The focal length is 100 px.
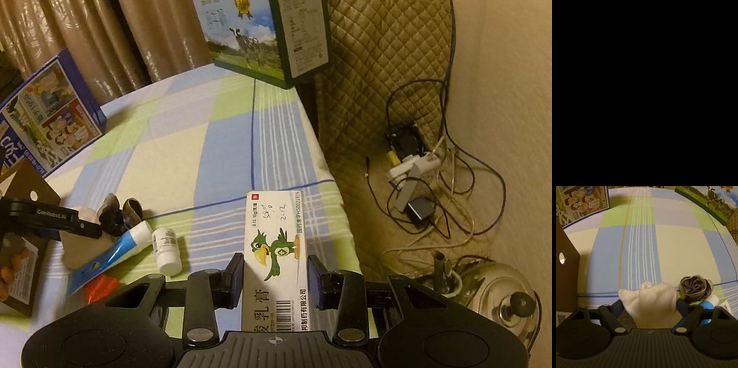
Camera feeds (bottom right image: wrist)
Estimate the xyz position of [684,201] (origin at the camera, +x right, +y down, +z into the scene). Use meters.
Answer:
(0.148, -0.306, 0.320)

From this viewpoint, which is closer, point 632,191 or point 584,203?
point 584,203

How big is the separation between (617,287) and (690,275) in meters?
0.14

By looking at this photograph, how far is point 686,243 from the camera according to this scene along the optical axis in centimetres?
22.9

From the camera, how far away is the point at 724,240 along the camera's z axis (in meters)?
0.26

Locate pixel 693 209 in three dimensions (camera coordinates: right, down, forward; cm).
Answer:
(16.6, -24.5, 29.7)

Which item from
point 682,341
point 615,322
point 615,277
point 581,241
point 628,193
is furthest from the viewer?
point 628,193

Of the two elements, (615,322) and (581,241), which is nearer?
(615,322)

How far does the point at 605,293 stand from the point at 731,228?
0.80 meters

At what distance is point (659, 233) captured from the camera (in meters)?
0.23

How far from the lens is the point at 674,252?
0.22 m

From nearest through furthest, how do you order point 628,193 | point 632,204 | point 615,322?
1. point 615,322
2. point 632,204
3. point 628,193

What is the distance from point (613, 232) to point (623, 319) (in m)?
0.19

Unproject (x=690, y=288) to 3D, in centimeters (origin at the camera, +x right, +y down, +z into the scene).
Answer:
(6.6, 1.8, 15.1)

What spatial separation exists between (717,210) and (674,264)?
12.33 inches

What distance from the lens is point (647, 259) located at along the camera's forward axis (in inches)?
8.04

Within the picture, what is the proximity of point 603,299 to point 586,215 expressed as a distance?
254 mm

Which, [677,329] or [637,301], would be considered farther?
[637,301]

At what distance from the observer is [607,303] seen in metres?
0.17

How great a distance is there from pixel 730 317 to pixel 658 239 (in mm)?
206

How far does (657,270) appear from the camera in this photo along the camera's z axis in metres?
0.20

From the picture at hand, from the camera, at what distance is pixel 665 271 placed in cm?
19.8

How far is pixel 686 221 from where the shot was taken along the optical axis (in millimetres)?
264
